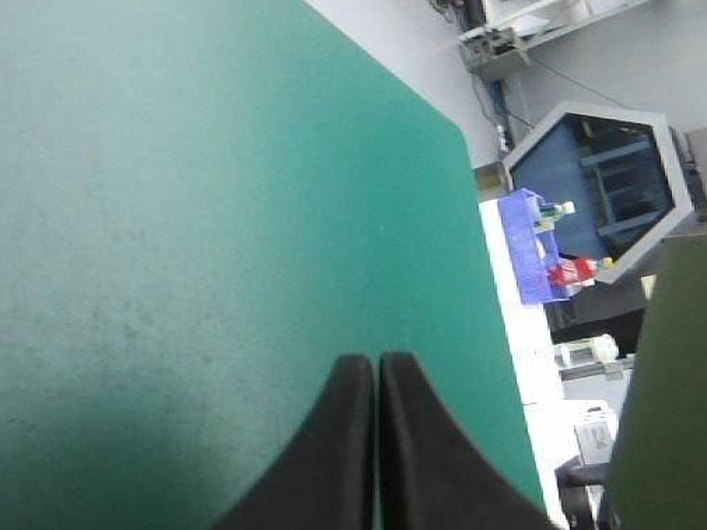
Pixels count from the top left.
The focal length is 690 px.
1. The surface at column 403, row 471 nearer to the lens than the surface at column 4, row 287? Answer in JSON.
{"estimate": true}
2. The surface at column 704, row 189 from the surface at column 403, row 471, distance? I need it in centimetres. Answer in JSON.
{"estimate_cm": 523.2}
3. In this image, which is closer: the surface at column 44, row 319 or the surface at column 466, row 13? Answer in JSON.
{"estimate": "surface at column 44, row 319"}
